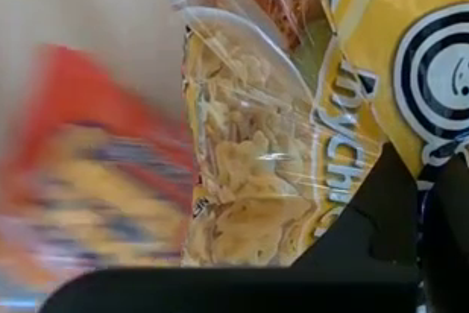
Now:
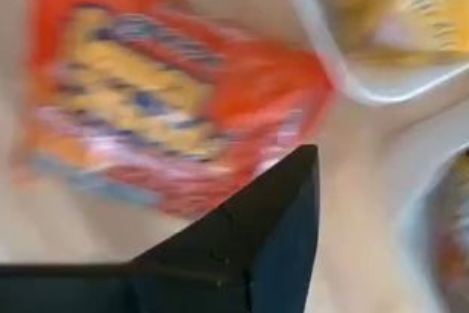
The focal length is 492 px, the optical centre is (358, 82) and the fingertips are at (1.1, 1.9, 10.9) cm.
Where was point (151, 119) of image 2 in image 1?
[125, 245]
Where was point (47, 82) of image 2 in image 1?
[17, 192]
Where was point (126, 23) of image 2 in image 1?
[122, 146]
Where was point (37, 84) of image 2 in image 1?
[3, 191]
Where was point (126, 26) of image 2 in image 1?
[121, 149]
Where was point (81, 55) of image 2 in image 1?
[64, 171]
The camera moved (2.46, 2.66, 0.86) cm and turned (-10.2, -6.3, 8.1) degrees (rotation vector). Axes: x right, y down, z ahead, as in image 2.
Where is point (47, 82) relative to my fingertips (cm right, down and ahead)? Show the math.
In image 1: (17, 192)
Lens distortion: small
Without the rotation = (17, 192) rotated by (10.2, 6.3, -8.1) degrees = (111, 138)
Parallax in x = 111 - 47 = 64 px
Pixels from centre = 111 - 358 = -247 px
Depth = (focal length * move right - pixels from centre * move ahead) / parallax = (492 * 2.46 - (-247) * 0.86) / 64 = (1210.32 - (-212.42)) / 64 = 1422.74 / 64 = 22.2 cm
Right of the camera: about -14.2 cm
Down from the camera: about 0.0 cm
From the fingertips = (right, down, depth) - fingertips = (-14.2, 0.0, 22.2) - (1.1, 1.9, 10.9) = (-15.3, -1.9, 11.3) cm
Between the fingers? no
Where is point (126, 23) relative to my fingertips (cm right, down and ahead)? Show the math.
In image 1: (122, 146)
Lens distortion: small
Without the rotation = (122, 146) rotated by (10.2, 6.3, -8.1) degrees = (192, 84)
Parallax in x = 192 - 126 = 66 px
Pixels from centre = 192 - 358 = -166 px
Depth = (focal length * move right - pixels from centre * move ahead) / parallax = (492 * 2.46 - (-166) * 0.86) / 66 = (1210.32 - (-142.76)) / 66 = 1353.08 / 66 = 20.5 cm
Right of the camera = (x - centre x) * depth / focal length = (126 - 358) * 20.5 / 492 = -9.7 cm
Down from the camera = (y - centre y) * depth / focal length = (23 - 82) * 20.5 / 492 = -2.5 cm
From the fingertips = (right, down, depth) - fingertips = (-9.7, -2.5, 20.5) - (1.1, 1.9, 10.9) = (-10.8, -4.4, 9.6) cm
Between the fingers? no
